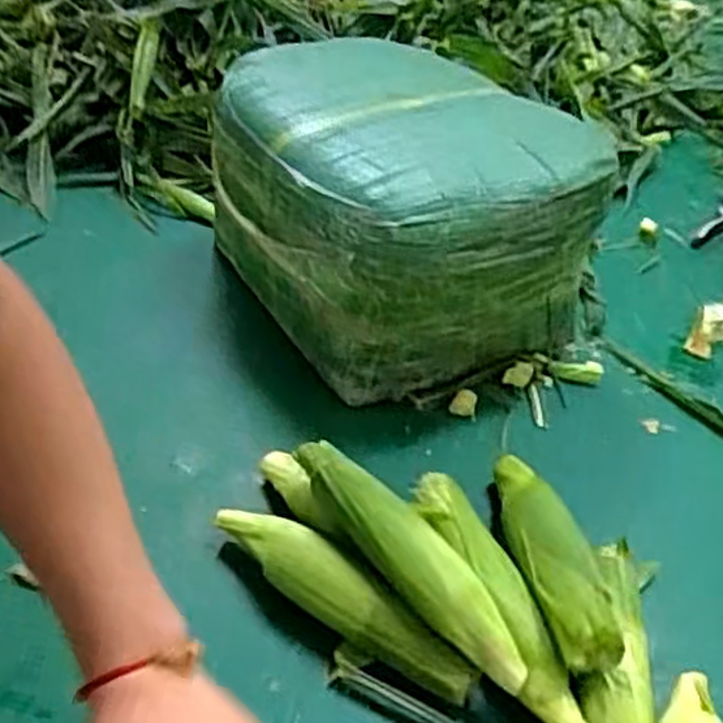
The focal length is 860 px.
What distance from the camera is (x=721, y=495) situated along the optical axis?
86.6 centimetres

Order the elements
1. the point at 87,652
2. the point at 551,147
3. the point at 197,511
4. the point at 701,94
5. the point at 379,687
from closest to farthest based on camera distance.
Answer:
the point at 87,652
the point at 379,687
the point at 197,511
the point at 551,147
the point at 701,94

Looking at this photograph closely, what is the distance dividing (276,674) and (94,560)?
30.3cm

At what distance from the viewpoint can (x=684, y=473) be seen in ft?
2.920

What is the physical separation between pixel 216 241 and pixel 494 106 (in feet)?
1.278

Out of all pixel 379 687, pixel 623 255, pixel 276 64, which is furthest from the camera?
pixel 623 255

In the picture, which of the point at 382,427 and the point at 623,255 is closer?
the point at 382,427

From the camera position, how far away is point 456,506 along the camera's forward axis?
768 millimetres

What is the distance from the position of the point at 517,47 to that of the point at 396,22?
0.243 metres

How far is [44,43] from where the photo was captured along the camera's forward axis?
4.358 feet

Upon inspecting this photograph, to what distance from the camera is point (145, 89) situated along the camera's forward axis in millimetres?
1272

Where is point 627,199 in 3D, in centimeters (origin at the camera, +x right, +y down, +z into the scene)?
(40.5, -24.6, 134.1)

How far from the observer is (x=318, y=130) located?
906mm

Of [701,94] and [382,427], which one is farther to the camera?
[701,94]

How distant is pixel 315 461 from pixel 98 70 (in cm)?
87.0

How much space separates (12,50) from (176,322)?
609 millimetres

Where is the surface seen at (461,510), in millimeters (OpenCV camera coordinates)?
(88, 131, 766)

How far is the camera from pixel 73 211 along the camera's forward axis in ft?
4.014

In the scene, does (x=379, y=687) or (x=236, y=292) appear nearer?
(x=379, y=687)

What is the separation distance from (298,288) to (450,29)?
2.258ft

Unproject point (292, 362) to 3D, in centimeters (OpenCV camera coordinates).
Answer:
(-8.0, 0.2, 99.7)

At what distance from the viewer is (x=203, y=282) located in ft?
3.627

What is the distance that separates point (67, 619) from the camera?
422 millimetres
